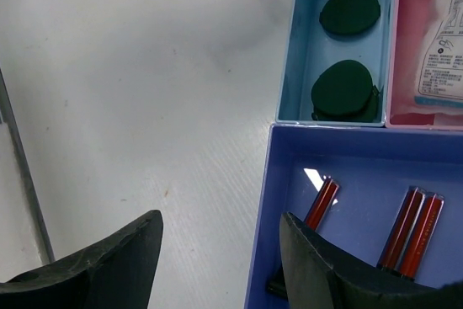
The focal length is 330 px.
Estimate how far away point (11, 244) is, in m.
0.394
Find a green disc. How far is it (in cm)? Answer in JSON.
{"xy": [351, 11], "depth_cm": 30.3}
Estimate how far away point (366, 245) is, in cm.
26.4
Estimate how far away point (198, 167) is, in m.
0.336
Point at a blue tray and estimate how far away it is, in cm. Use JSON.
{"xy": [448, 164], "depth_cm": 25.6}
